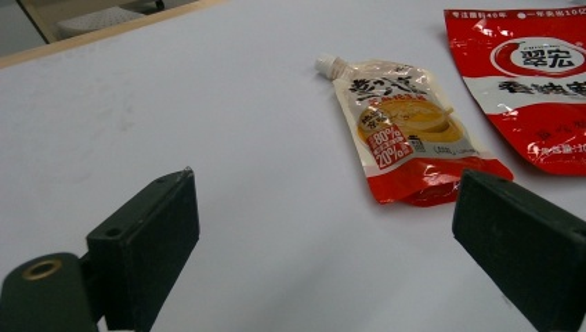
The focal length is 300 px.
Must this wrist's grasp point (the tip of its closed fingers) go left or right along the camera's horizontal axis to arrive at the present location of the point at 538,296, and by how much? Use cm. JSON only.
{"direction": "right", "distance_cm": 4.6}

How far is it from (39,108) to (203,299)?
0.249 m

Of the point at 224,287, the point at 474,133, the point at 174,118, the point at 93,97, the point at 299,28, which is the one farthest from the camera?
the point at 299,28

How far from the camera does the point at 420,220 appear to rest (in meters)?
0.179

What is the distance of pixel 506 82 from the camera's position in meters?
0.258

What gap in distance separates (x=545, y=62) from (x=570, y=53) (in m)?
0.030

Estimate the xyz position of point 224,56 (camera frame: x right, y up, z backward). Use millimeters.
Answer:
(-73, 117, -317)

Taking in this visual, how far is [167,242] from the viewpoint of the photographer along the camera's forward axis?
0.078 m

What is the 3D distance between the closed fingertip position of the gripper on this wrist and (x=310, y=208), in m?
0.078

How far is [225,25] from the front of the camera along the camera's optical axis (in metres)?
0.367

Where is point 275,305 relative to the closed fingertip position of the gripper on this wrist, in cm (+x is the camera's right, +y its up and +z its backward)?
(-1.9, -6.3, -3.8)

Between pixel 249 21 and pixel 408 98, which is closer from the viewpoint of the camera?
pixel 408 98

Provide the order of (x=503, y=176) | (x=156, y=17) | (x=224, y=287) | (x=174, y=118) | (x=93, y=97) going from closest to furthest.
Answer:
1. (x=224, y=287)
2. (x=503, y=176)
3. (x=174, y=118)
4. (x=93, y=97)
5. (x=156, y=17)

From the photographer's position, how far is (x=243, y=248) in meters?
0.173

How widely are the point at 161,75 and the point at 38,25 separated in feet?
3.838

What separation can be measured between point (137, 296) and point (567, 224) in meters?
0.094

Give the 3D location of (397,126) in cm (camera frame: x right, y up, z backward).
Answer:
(7.1, 2.7, -20.5)

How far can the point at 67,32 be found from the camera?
1.530 metres

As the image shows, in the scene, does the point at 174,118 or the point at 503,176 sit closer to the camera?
the point at 503,176

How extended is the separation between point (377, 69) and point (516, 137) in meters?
0.122

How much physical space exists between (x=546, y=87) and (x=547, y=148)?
3.79 inches

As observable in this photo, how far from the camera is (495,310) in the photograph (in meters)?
0.145

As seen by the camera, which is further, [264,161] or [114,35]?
[114,35]

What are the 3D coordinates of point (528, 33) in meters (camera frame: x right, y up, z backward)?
(0.237, 0.133, -0.300)

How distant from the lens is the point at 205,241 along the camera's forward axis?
177 mm

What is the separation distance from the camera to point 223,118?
0.821 feet

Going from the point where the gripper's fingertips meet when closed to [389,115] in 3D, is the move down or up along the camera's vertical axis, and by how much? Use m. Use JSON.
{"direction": "up", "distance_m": 0.044}
